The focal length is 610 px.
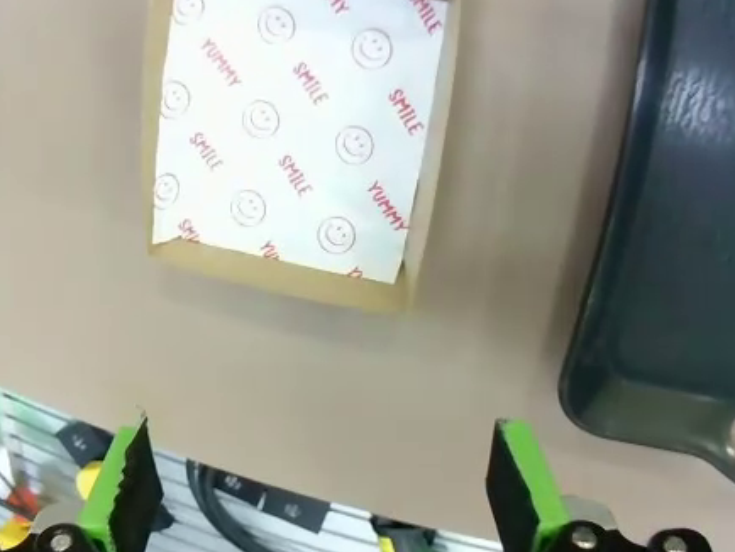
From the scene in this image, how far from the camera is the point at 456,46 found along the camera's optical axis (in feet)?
0.792

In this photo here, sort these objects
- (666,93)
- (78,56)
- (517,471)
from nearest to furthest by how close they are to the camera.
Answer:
(517,471), (666,93), (78,56)

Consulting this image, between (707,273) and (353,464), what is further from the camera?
(353,464)

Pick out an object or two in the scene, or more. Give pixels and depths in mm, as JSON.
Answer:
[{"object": "desk", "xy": [22, 102], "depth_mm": 296}, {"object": "paper-lined box", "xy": [303, 132], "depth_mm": 272}]

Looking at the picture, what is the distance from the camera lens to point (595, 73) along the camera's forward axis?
236mm

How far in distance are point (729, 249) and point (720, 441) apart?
0.307 ft

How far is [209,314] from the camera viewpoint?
31.9cm

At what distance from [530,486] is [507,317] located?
7.11 inches

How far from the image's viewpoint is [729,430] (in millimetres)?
265

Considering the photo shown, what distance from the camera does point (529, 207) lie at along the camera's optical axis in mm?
263

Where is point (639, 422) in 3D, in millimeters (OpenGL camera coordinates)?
(128, -68, -263)

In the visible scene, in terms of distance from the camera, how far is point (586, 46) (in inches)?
9.13

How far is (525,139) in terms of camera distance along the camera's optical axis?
25.2 cm

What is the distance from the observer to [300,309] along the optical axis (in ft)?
1.004

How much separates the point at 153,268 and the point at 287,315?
7.8cm

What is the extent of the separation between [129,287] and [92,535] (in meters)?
0.251

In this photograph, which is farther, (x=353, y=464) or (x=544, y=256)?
(x=353, y=464)

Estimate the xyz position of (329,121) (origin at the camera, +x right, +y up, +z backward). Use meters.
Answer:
(-0.016, 0.069, -0.267)
